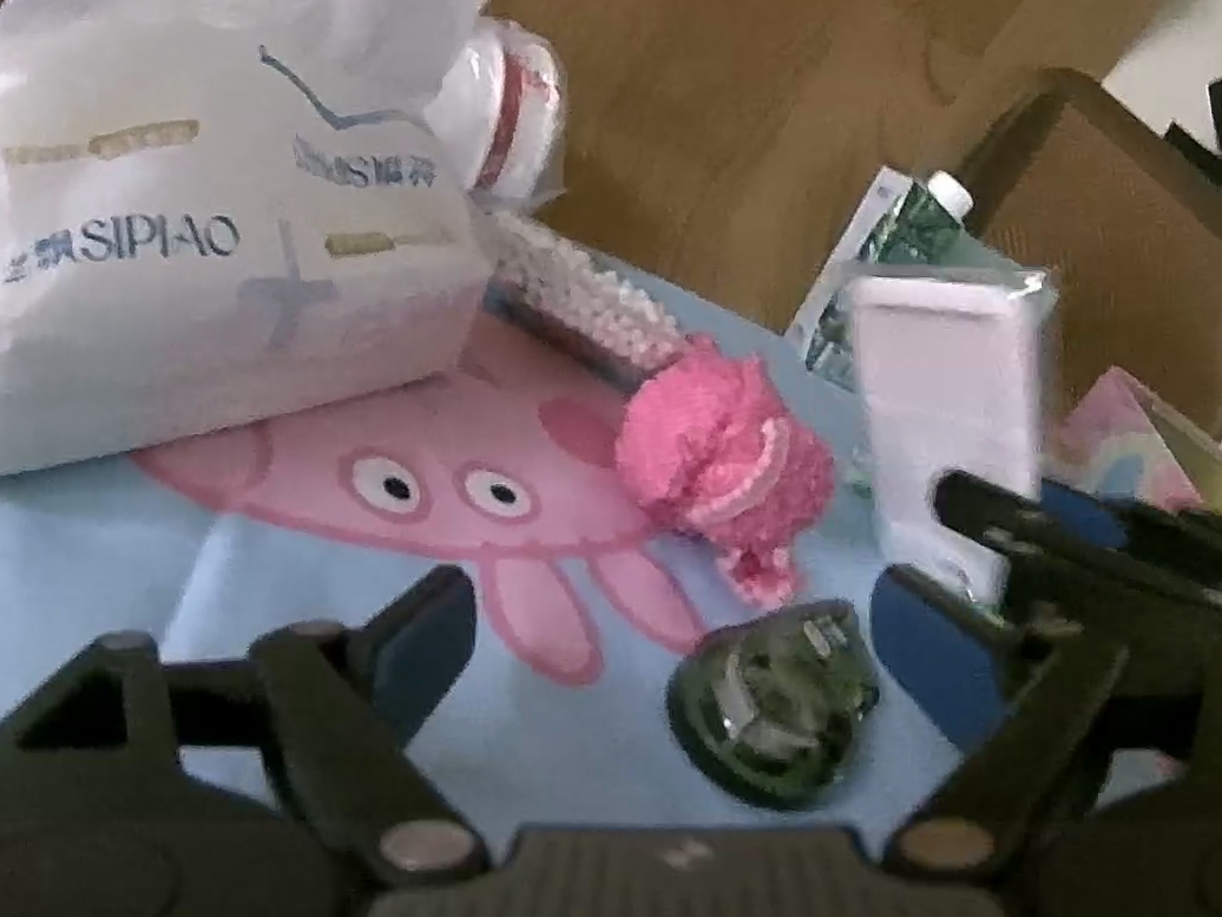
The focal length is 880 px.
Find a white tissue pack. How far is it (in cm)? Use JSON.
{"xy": [176, 202], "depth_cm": 14.9}
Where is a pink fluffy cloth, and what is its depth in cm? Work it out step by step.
Pixel: (713, 452)
Opposite edges: (645, 383), (805, 526)
Size in the image = √((805 - 645)² + (526 - 383)²) = 215 px
Physical size ≈ 5.8 cm
Depth = focal length · physical size / size in the image = 880 · 5.8 / 215 = 23.7 cm
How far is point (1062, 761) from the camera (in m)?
0.068
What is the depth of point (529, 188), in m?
0.375
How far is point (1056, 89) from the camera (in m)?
0.498
